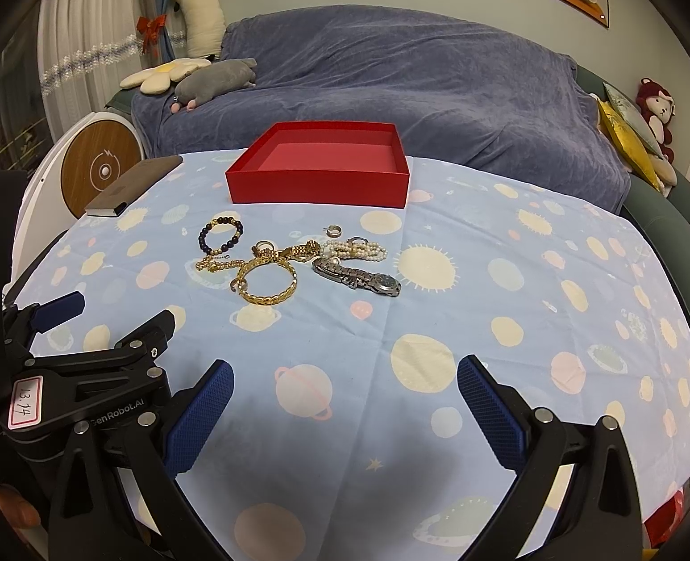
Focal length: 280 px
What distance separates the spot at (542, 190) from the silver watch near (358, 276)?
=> 0.451 m.
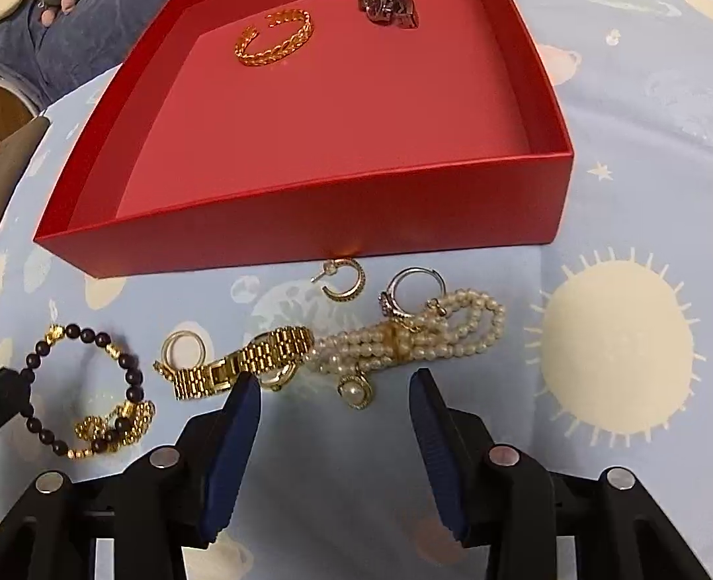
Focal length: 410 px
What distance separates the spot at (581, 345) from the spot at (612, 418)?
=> 0.027 m.
